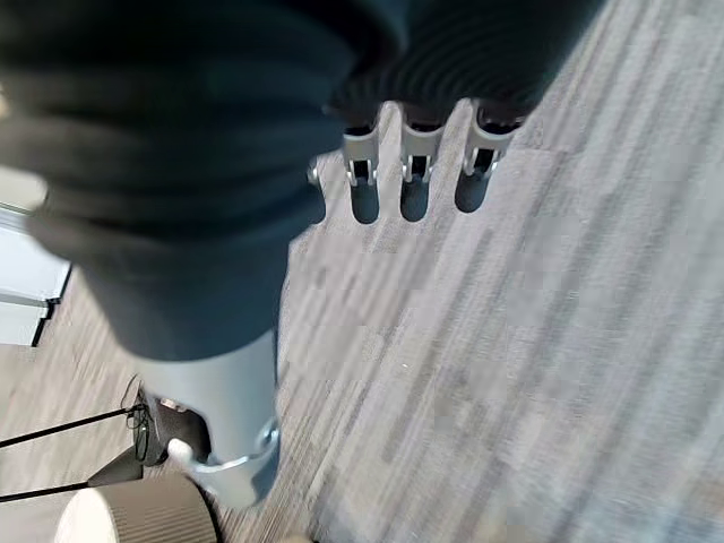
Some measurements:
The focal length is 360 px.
Query: Estimate the camera's range to the surface at (x=501, y=479). In meters, please. Return JSON.
Result: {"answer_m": 0.586}
Query: Is the surface at (x=634, y=481) nearer to the camera than the surface at (x=270, y=419), or the other way round? Return JSON.
Result: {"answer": "surface at (x=270, y=419)"}
Query: what is distance of the surface at (x=361, y=247) to the camera
In meters, please. Return JSON.
Result: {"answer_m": 0.858}
